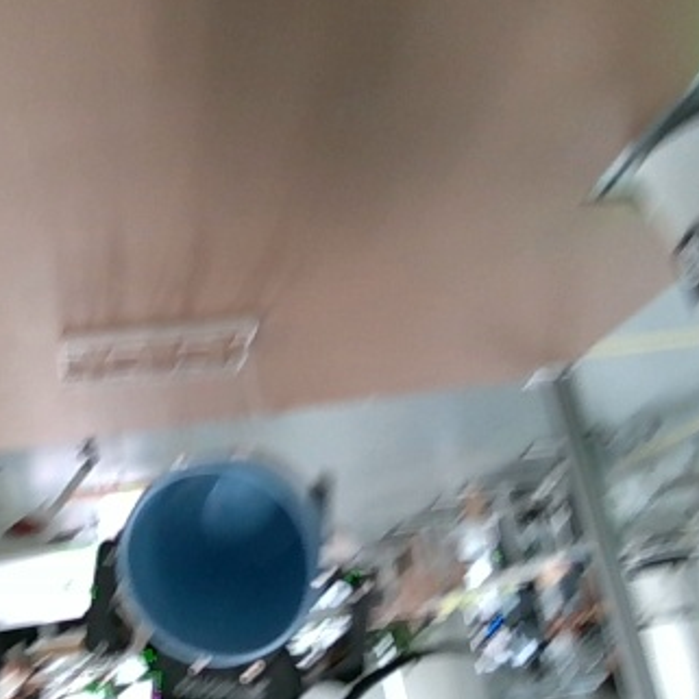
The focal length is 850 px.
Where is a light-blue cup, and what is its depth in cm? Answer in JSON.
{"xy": [218, 541], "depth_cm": 36.2}
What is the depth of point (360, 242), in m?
0.874
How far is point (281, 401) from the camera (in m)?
1.344
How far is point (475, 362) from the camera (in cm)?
131.3
